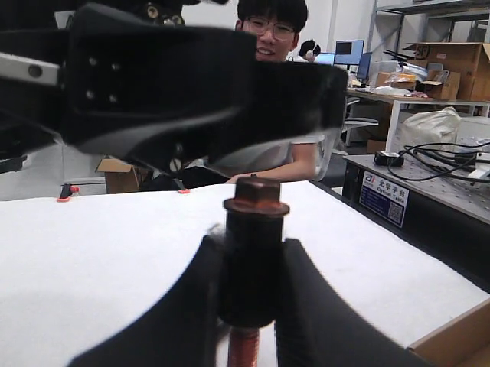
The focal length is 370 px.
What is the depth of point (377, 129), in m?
3.185
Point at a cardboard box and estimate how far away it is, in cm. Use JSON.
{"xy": [438, 89], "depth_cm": 271.5}
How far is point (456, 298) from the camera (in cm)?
40.8
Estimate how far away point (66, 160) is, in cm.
249.3
